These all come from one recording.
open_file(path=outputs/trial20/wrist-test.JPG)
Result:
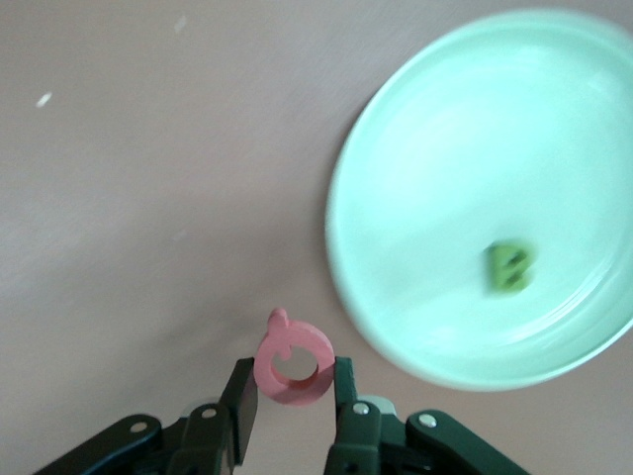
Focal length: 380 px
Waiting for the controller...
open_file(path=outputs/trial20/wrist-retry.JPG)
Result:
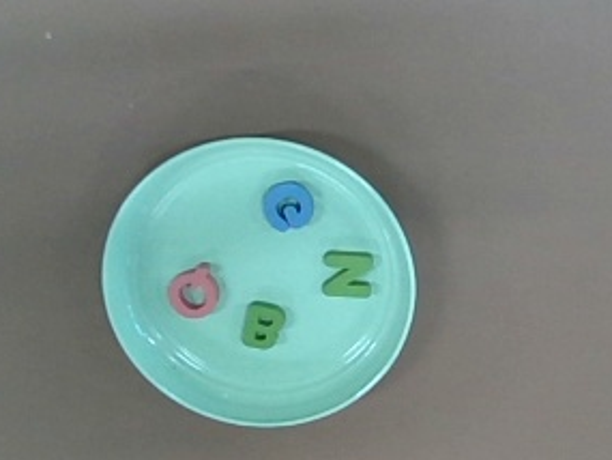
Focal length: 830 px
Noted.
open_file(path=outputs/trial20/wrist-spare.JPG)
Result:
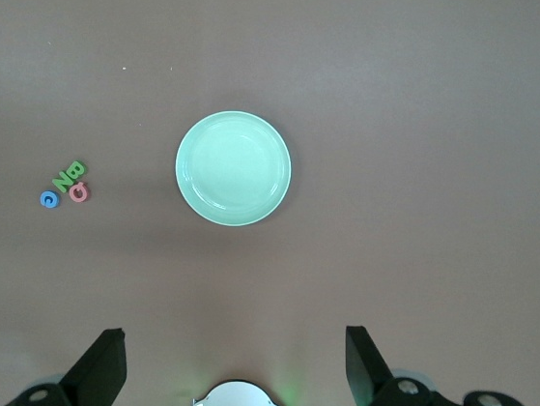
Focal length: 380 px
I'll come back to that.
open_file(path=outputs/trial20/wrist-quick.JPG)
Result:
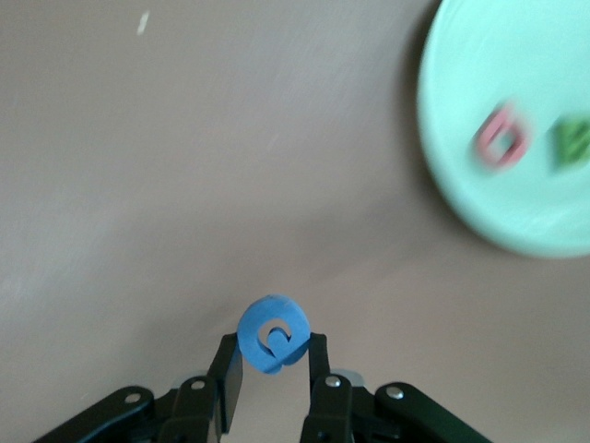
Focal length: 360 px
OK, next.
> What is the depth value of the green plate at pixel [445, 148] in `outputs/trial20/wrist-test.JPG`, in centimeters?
Its depth is about 21.4 cm.
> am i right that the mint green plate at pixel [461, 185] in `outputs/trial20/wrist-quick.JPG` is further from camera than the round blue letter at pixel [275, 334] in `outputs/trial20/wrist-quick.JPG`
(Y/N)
Y
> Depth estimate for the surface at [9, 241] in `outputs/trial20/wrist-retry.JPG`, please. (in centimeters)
57.5 cm, roughly.
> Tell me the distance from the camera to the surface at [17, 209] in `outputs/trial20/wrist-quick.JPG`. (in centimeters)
Roughly 21.1 cm.
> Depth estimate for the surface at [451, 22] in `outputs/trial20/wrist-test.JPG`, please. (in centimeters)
Around 20.5 cm.
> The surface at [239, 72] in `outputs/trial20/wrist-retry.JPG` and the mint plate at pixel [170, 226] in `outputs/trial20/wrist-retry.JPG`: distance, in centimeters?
Just about 11.1 cm.
